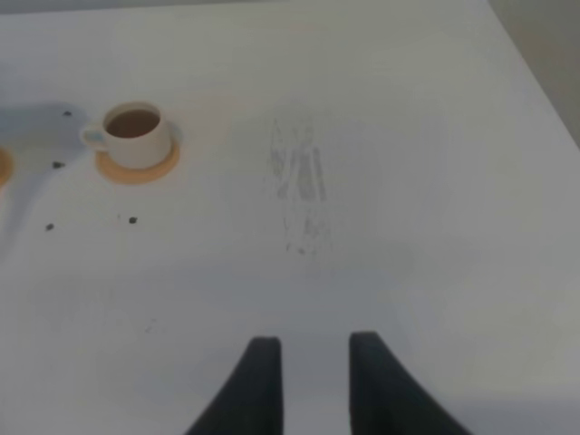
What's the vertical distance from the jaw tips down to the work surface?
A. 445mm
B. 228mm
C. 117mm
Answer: B.
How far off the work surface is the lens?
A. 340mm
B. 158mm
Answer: A.
